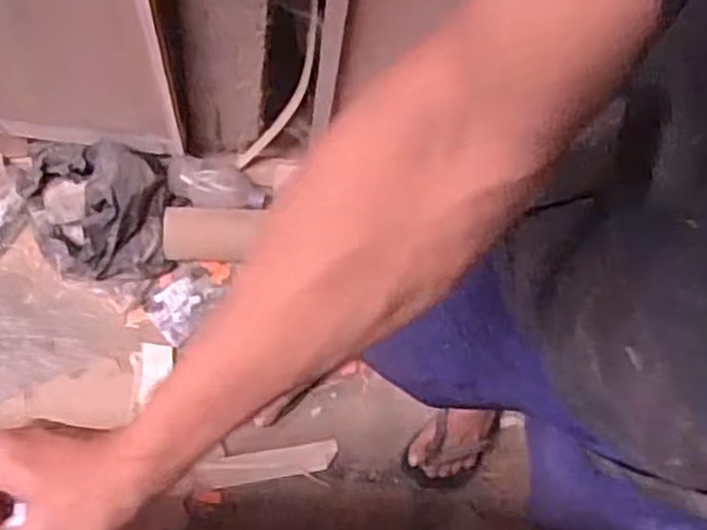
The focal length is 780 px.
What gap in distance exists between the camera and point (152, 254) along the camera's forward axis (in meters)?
1.35

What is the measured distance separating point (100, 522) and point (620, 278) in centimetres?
32.8

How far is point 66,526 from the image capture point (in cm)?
41.0

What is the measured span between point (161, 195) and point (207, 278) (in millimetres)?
165

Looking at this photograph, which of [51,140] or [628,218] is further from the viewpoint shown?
[51,140]

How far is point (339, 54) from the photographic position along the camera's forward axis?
0.90 metres

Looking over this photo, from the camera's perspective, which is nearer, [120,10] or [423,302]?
[423,302]

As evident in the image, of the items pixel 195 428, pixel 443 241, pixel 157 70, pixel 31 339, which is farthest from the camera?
pixel 31 339

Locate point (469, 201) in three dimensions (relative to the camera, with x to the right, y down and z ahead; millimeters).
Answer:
(49, -26, 345)

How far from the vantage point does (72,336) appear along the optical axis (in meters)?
1.35

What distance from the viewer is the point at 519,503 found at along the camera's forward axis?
1371mm

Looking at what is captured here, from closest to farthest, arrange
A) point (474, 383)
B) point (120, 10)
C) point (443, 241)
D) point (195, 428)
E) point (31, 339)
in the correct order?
point (443, 241)
point (195, 428)
point (474, 383)
point (120, 10)
point (31, 339)

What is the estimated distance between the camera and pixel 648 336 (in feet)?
1.53

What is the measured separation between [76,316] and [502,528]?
2.768ft

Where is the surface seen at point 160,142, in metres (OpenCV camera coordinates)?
(-0.329, -0.207, 1.323)

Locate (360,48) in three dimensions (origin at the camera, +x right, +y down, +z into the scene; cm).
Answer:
(0.5, -24.2, 91.0)

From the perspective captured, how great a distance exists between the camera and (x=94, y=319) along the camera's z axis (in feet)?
4.44

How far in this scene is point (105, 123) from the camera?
4.101 ft

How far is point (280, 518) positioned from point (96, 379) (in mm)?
406

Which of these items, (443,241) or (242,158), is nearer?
(443,241)

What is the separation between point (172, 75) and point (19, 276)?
501 millimetres

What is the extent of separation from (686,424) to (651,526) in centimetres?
24.2

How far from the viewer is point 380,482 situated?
1.37 m
